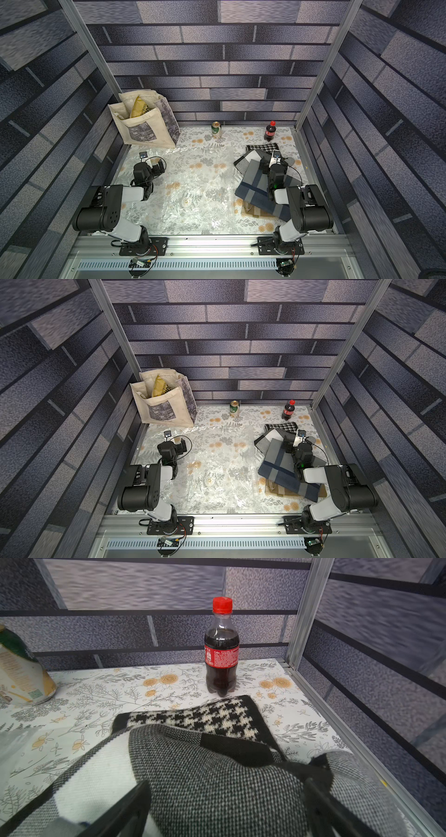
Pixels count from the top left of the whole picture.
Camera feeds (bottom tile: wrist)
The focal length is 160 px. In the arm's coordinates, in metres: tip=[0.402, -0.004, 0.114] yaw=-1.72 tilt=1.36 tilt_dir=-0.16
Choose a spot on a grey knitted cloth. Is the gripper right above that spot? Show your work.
Grey knitted cloth: at (216, 775)
Spot straight below the gripper: (226, 791)
Error right in the image ≈ -0.007 m
Error up in the image ≈ 0.010 m
Image right, in the arm's axes = (cos(yaw), sin(yaw)) = (cos(-1.72), sin(-1.72)) = (-0.149, -0.989)
Image up, in the arm's axes = (-sin(yaw), cos(yaw)) = (0.989, -0.149)
Move = error right × image right + error up × image up = -0.007 × (-0.149, -0.989) + 0.010 × (0.989, -0.149) = (0.011, 0.005) m
New position = tip + move = (0.402, -0.004) + (0.011, 0.005) = (0.413, 0.001) m
Distance to move = √(0.011² + 0.005²) = 0.012 m
Lined up (within 0.02 m)? 0.012 < 0.02, so yes
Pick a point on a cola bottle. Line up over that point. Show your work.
Cola bottle: at (222, 647)
Spot straight below the gripper: (226, 791)
Error right in the image ≈ -0.007 m
Error up in the image ≈ 0.214 m
Image right, in the arm's axes = (cos(yaw), sin(yaw)) = (cos(-1.72), sin(-1.72)) = (-0.149, -0.989)
Image up, in the arm's axes = (-sin(yaw), cos(yaw)) = (0.989, -0.149)
Move = error right × image right + error up × image up = -0.007 × (-0.149, -0.989) + 0.214 × (0.989, -0.149) = (0.213, -0.025) m
New position = tip + move = (0.402, -0.004) + (0.213, -0.025) = (0.615, -0.029) m
Distance to move = √(0.213² + (-0.025)²) = 0.214 m
Already lined up (within 0.02 m)? 0.214 ≥ 0.02, so no
